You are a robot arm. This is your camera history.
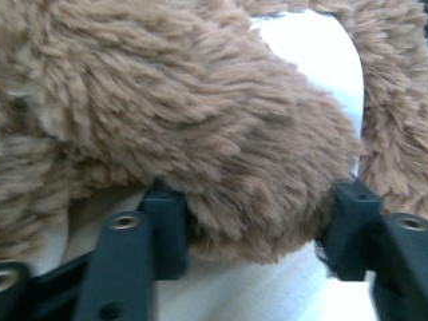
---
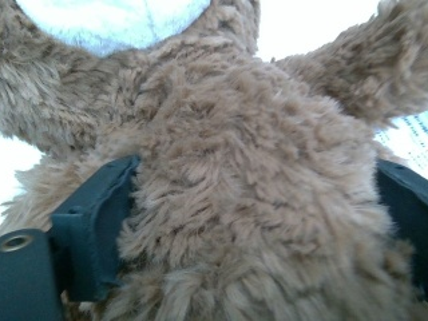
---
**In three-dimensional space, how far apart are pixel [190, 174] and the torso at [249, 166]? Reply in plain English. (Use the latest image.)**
distance from pixel [190, 174] to the torso at [249, 166] is roughly 1.7 cm

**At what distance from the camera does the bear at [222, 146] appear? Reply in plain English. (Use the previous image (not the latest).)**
The bear at [222, 146] has a depth from the camera of 7.0 cm.

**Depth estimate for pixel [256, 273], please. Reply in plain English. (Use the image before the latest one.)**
In camera coordinates, pixel [256, 273] has a depth of 13.0 cm.

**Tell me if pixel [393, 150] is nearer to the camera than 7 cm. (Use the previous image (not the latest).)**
no

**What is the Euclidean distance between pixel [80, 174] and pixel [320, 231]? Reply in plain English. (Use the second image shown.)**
The distance separating pixel [80, 174] and pixel [320, 231] is roughly 7.8 cm.

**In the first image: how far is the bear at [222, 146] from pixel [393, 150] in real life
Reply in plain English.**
The Euclidean distance from pixel [393, 150] to the bear at [222, 146] measures 9.7 cm.

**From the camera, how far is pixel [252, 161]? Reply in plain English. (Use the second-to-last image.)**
The distance between the camera and pixel [252, 161] comes out to 7.3 cm.

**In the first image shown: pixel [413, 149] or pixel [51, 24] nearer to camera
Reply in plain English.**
Looking at pixel [413, 149] and pixel [51, 24], the camera sits closer to pixel [51, 24].

